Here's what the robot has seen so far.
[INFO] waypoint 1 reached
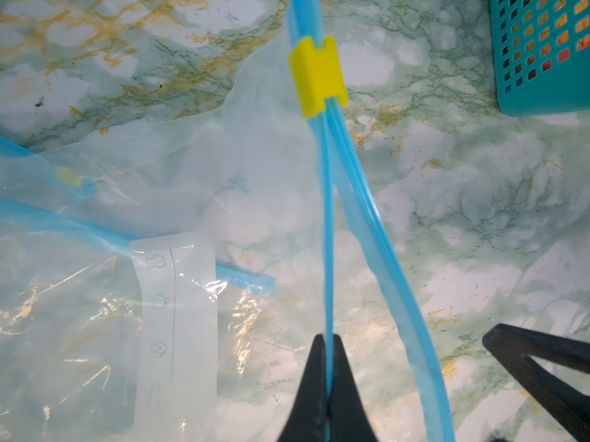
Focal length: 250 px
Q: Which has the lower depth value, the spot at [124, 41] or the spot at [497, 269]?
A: The spot at [124, 41] is nearer.
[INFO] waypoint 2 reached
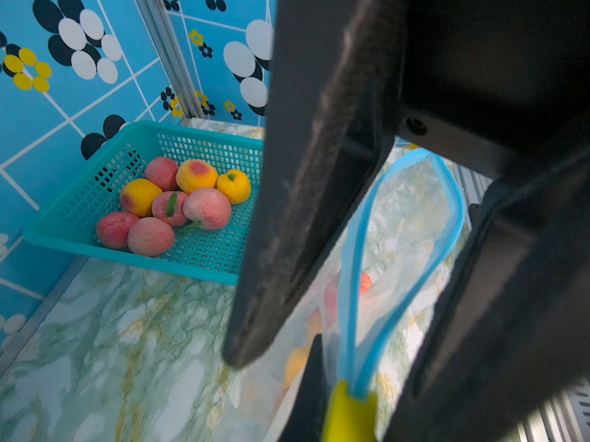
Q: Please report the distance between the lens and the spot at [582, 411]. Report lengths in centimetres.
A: I'd estimate 32.1 cm.
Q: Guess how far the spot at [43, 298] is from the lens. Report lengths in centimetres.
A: The camera is 44.4 cm from the spot at [43, 298].
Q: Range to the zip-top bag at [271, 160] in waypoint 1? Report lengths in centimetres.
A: It's about 20.6 cm away.
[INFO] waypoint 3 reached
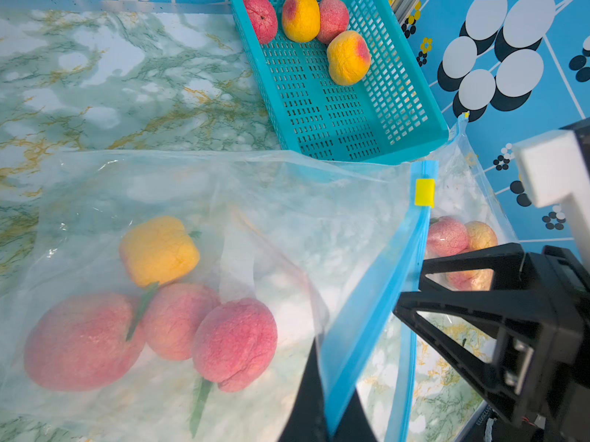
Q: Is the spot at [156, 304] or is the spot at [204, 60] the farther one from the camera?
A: The spot at [204, 60] is further.
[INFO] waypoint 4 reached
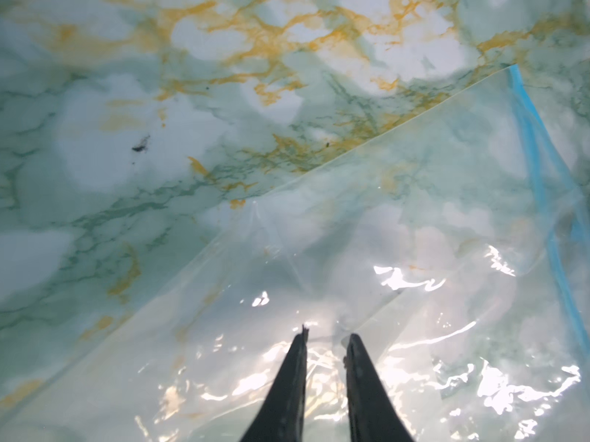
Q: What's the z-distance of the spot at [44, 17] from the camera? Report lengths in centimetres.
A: Depth: 10.3 cm.
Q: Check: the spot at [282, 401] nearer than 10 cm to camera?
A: yes
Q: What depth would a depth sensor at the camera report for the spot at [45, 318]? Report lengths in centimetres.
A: About 11.0 cm from the camera.
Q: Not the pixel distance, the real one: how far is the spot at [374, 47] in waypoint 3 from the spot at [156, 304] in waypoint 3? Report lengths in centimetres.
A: Close to 47.9 cm.
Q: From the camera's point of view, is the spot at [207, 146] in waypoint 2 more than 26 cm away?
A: yes
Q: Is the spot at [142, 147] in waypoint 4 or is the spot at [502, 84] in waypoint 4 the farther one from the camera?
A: Farther: the spot at [502, 84] in waypoint 4
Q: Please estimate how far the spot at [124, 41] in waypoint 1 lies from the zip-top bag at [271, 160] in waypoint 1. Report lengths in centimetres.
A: 13.5 cm
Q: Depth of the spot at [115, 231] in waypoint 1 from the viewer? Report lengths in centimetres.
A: Close to 20.2 cm.
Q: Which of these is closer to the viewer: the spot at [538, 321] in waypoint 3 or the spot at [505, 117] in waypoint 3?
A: The spot at [538, 321] in waypoint 3 is closer.
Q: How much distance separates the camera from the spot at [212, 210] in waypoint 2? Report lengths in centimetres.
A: I'd say 45.3 cm.
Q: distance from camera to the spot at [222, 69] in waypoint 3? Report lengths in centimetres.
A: I'd say 38.2 cm.
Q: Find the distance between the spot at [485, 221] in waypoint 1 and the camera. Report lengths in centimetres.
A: 22.2 cm, roughly.
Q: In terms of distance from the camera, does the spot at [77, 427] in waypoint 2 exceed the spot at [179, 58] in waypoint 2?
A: no
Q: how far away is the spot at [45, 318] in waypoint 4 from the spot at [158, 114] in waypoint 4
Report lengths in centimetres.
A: It's about 8.7 cm.
